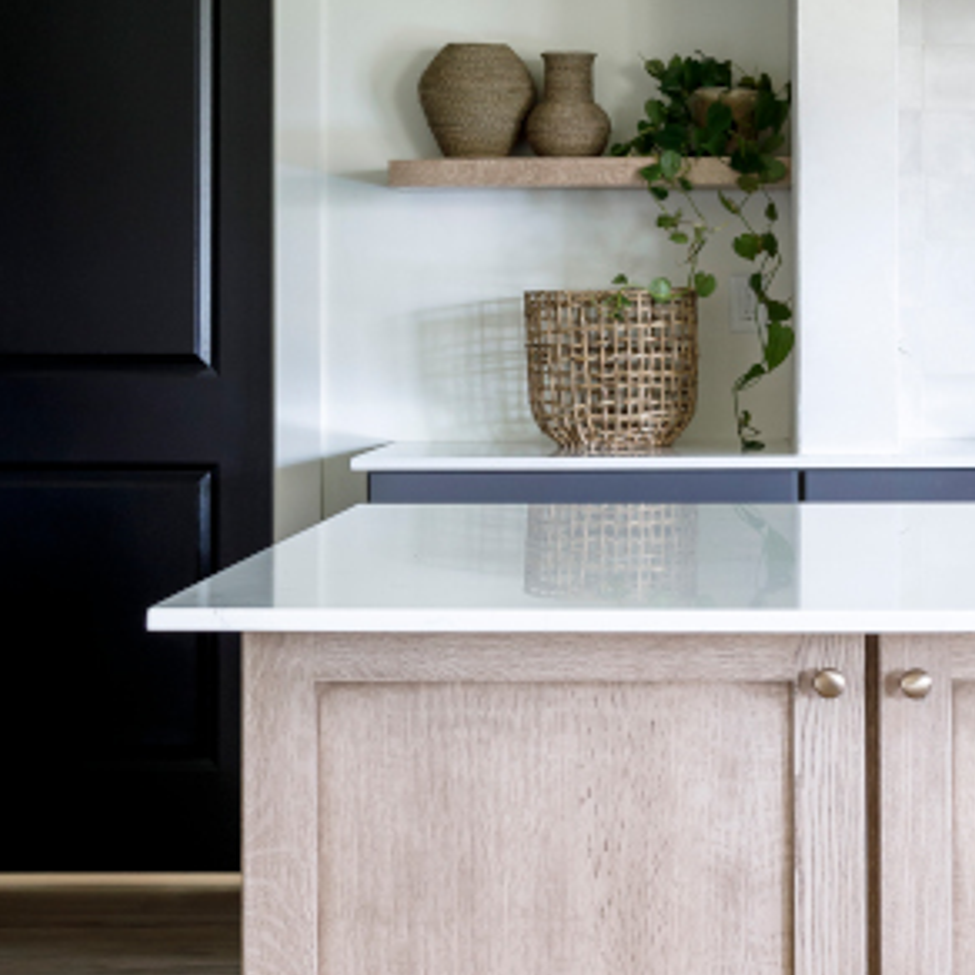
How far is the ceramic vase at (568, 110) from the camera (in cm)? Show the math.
Edge pixels: (568, 51), (568, 158)
Physical size ≈ 21.2 cm
Size in the image = 158 - 51 = 107 px
Focal length ≈ 2320 px
Distance = focal length · physical size / size in the image = 2320 · 21.2 / 107 = 459.7 cm
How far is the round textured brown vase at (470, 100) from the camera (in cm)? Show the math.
Edge pixels: (418, 90), (536, 90)
Physical size ≈ 23.2 cm
Size in the image = 536 - 418 = 118 px
Distance = focal length · physical size / size in the image = 2320 · 23.2 / 118 = 456.1 cm
